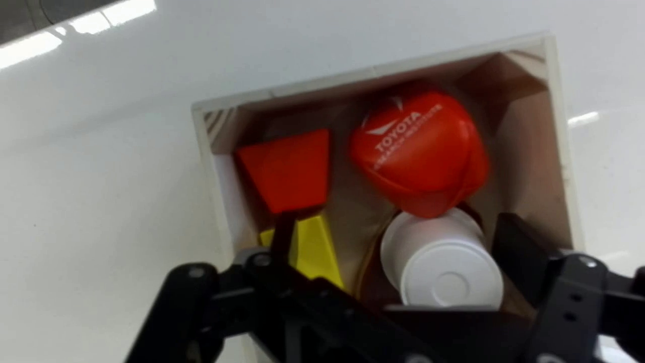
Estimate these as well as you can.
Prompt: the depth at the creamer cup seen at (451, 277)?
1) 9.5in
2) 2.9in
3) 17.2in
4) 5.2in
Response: 4) 5.2in

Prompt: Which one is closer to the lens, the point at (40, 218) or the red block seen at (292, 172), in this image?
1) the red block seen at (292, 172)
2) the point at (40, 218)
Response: 1) the red block seen at (292, 172)

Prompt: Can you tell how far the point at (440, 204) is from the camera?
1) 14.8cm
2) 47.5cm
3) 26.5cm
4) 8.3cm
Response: 1) 14.8cm

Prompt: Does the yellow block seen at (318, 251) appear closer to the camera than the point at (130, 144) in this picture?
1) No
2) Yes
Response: 2) Yes

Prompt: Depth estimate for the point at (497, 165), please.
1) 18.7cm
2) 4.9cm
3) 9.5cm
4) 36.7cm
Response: 1) 18.7cm

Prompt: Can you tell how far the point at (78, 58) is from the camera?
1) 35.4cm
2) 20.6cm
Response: 2) 20.6cm

